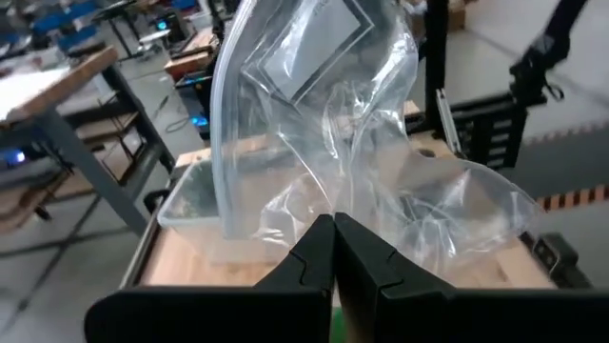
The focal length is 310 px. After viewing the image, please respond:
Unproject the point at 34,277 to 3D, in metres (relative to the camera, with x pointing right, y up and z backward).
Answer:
(-1.718, -0.655, -1.927)

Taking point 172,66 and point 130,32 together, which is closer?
point 172,66

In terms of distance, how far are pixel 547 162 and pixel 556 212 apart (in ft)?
1.086

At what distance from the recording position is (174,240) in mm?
716

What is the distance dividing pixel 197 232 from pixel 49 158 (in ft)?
7.055

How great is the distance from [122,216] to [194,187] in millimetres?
1155

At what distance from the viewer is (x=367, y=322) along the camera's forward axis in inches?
2.67

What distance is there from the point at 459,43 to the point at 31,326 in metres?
3.899

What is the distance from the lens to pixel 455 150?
2.357ft

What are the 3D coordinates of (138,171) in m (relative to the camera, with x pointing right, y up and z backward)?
(-0.965, 0.012, -1.759)

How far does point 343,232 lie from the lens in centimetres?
8.7

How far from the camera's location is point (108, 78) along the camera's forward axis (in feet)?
5.628

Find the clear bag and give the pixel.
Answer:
(335, 204)

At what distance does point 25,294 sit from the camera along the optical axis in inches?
71.96

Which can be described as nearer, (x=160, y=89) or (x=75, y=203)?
(x=75, y=203)

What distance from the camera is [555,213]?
1.355m

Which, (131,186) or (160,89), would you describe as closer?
(131,186)

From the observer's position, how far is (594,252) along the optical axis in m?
1.185
